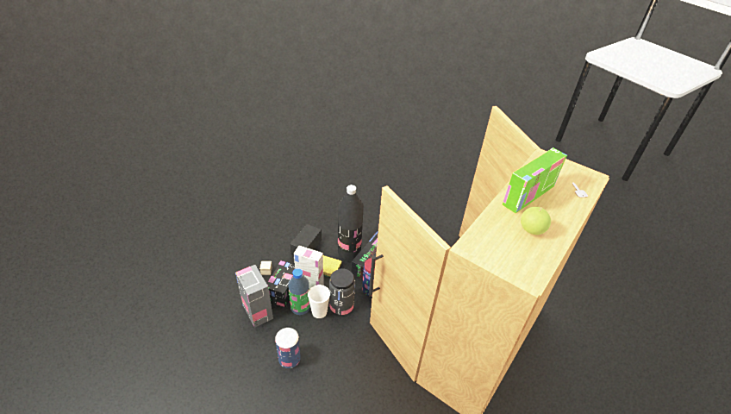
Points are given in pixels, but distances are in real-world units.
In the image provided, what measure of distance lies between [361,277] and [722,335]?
1.229 meters

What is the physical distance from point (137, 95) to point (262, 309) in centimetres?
170.7

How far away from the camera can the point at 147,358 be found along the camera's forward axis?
1.373 m

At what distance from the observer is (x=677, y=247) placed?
1.829 metres

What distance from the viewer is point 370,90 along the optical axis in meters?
2.672

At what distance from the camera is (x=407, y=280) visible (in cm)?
116.7

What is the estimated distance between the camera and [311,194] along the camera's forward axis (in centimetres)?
196.4

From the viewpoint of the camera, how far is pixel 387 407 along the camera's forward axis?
1.296 m

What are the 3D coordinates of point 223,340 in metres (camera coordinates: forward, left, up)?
(1.429, 0.444, -0.417)

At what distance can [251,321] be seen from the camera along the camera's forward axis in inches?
58.31

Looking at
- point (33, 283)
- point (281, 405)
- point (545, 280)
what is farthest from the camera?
point (33, 283)

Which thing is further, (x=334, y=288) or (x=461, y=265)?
(x=334, y=288)

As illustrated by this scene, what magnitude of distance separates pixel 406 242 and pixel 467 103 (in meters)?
1.733

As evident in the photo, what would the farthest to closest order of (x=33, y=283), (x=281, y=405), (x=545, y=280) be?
(x=33, y=283), (x=281, y=405), (x=545, y=280)

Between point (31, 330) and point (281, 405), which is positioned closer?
point (281, 405)

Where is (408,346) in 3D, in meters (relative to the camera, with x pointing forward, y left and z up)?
(1.302, -0.122, -0.397)

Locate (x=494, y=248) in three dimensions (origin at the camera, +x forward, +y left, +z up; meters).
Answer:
(0.975, -0.275, -0.089)

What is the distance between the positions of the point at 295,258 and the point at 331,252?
26.6cm

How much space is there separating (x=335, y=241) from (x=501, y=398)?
0.791m

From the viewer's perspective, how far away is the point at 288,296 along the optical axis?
1.526 meters

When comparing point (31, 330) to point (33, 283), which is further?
point (33, 283)

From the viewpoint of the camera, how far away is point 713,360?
57.38 inches

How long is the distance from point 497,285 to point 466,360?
30.4 centimetres
